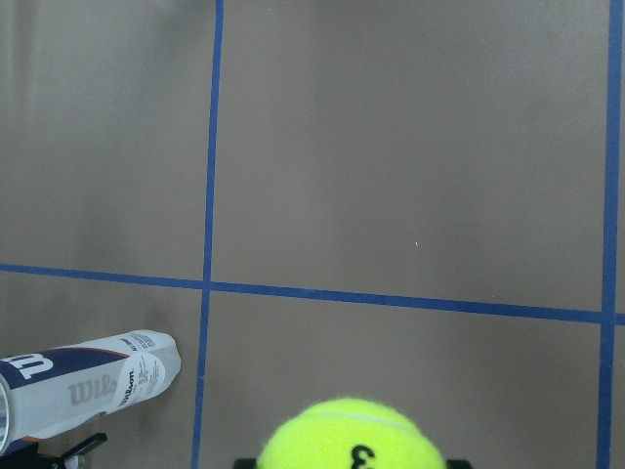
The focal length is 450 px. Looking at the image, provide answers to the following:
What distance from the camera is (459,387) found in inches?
16.38

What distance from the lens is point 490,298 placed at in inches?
16.19

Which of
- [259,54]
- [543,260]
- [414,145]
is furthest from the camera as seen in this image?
[259,54]

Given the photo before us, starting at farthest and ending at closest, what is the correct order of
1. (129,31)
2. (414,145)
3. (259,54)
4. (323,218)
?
(129,31)
(259,54)
(323,218)
(414,145)

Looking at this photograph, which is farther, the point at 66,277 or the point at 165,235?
the point at 66,277

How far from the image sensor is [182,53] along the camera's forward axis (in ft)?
1.790

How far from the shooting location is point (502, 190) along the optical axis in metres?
0.413

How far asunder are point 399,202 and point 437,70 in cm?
13.3

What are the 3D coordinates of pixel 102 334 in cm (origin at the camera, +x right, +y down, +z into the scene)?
(-26.4, 12.8, 56.5)

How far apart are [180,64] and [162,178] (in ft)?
0.456

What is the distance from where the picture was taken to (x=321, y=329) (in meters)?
0.465

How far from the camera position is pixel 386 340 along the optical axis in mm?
442

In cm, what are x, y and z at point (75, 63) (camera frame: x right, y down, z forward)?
(-31.9, -22.8, 60.6)

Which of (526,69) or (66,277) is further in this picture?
(66,277)

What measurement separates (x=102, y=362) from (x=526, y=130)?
43.6 cm

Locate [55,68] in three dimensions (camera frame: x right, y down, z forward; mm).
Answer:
(-355, -226, 618)

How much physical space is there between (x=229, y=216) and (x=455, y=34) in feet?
0.983

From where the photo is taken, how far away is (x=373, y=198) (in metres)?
0.454

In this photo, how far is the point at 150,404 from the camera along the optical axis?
1.748ft

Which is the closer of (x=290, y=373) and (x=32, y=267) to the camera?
(x=290, y=373)

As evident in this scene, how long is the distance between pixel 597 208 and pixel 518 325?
0.399 feet

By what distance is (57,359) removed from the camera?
37.0 centimetres

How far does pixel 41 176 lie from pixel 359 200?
45.0 cm
